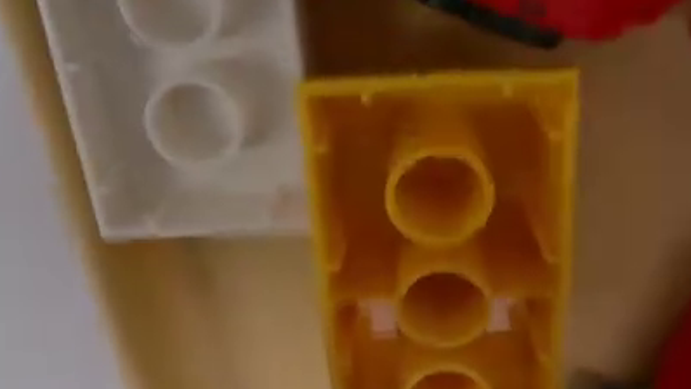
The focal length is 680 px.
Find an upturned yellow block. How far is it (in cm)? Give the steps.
Position in the image: (441, 256)
Endpoints: (323, 283), (569, 276)
Apparent size = sqrt((569 - 323)**2 + (283 - 276)**2) = 246 px
Actual size ~ 3.2 cm
Depth = focal length * actual size / apparent size = 680 * 3.2 / 246 = 8.8 cm
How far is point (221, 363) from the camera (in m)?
0.123
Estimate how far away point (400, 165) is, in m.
0.082
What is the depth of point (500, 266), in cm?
9.0
